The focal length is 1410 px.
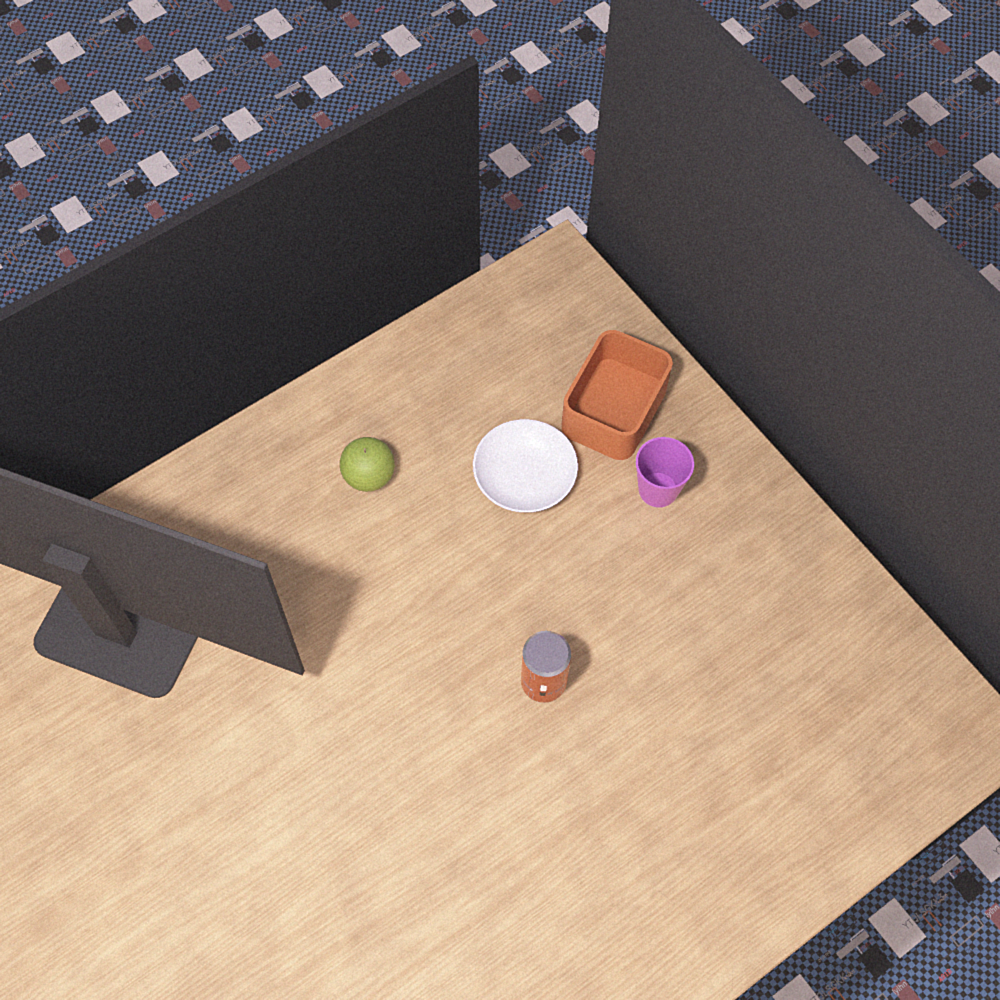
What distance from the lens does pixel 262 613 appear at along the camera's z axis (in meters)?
1.736

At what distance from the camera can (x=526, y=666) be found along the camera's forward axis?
190.6 cm

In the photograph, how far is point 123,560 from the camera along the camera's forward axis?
175.6cm

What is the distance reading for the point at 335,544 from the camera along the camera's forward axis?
2110 mm

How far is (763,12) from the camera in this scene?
3.758 metres

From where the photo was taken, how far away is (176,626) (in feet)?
6.348

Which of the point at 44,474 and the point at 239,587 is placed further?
the point at 44,474

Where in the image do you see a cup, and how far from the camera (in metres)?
[662,470], 2.156 metres

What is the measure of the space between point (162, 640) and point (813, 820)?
0.952 m

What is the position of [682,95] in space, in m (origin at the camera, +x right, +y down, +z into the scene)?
(0.255, -0.566, 1.971)

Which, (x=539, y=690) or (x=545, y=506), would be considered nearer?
(x=539, y=690)

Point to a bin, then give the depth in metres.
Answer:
(616,394), 2.224 metres

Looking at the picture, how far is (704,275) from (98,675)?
1.092m

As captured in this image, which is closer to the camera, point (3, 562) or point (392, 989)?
point (392, 989)

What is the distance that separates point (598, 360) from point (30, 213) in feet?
6.064

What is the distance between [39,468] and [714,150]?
4.262ft

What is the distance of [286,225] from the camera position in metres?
2.384

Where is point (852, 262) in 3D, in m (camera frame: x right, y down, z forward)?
(0.461, -0.311, 1.842)

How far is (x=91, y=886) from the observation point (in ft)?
6.193
